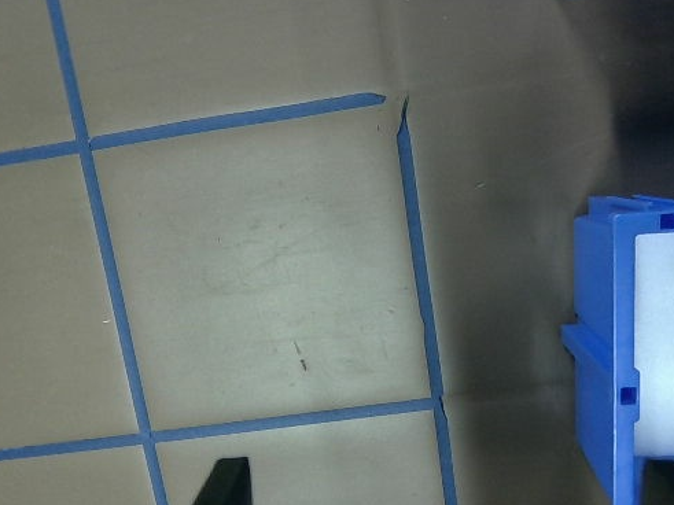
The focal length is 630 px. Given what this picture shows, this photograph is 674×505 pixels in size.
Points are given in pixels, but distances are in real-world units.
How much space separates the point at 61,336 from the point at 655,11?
1.654ft

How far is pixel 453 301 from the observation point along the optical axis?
473 mm

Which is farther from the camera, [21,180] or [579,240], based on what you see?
[21,180]

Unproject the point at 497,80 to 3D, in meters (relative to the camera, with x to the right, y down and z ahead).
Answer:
(0.114, -0.122, 0.447)

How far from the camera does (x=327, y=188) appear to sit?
474 mm

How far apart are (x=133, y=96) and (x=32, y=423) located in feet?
0.910

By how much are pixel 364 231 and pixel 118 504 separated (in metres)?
0.307

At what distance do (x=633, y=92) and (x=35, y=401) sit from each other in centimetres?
51.8

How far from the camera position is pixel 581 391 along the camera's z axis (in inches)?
17.77

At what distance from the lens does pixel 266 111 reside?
472mm

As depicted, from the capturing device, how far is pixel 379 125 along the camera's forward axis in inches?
18.21

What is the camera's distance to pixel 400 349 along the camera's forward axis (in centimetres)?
48.4

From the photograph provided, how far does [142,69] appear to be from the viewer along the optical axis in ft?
1.572

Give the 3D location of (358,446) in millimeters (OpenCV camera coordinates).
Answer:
(17, 154, 500)

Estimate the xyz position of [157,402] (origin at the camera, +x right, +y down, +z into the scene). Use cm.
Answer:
(-14.3, 12.0, 51.6)

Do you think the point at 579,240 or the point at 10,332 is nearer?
the point at 579,240

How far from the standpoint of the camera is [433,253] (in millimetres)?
470

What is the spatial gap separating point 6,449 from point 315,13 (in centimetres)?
42.9

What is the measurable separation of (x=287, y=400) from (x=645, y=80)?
35.5cm

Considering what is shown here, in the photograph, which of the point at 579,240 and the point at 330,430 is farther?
the point at 330,430

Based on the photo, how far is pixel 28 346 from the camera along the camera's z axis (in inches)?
20.60
